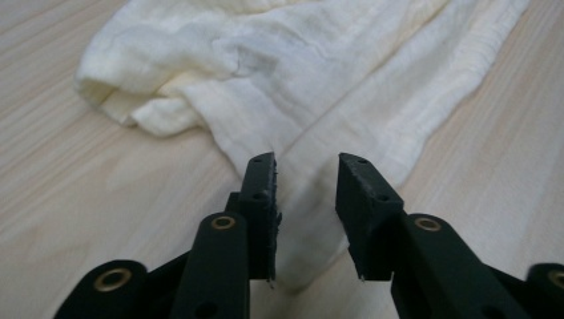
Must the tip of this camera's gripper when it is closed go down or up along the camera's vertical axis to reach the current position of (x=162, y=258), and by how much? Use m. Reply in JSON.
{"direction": "down", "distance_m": 0.030}

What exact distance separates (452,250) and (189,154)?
10.5cm

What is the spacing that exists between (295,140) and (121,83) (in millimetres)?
79

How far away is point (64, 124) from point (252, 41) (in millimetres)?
98

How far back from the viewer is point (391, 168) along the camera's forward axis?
0.414 ft

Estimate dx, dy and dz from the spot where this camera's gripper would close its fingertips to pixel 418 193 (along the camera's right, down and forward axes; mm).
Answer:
(48, 7, 8)

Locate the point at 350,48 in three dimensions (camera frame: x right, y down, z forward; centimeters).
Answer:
(3.5, -5.7, 14.7)

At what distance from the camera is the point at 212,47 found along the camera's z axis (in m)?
0.13

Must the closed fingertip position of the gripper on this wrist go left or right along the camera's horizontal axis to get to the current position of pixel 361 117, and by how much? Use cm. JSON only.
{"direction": "right", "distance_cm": 2.7}

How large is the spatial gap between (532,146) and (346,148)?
0.09 m

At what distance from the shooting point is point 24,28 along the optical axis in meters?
0.16

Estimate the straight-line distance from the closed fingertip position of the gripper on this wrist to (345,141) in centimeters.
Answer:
2.3

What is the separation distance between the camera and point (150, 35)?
0.410 feet

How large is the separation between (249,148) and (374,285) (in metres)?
0.07

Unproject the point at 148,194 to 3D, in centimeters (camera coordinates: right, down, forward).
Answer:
(-5.6, 1.5, 12.1)

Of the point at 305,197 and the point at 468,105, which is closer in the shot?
the point at 305,197

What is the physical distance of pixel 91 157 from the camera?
0.13 metres

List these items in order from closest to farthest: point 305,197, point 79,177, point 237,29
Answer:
1. point 305,197
2. point 79,177
3. point 237,29

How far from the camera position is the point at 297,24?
15.0 centimetres

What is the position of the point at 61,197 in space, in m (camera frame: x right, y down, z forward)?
(-0.093, 0.016, 0.120)

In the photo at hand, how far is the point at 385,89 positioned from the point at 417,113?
0.02m

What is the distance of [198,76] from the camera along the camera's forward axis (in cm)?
13.5

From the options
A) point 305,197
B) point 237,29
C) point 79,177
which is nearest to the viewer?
point 305,197

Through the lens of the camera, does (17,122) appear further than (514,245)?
Yes

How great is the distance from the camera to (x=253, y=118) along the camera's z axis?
11.8 cm

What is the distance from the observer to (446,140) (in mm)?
132

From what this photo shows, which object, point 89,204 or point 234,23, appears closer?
point 89,204
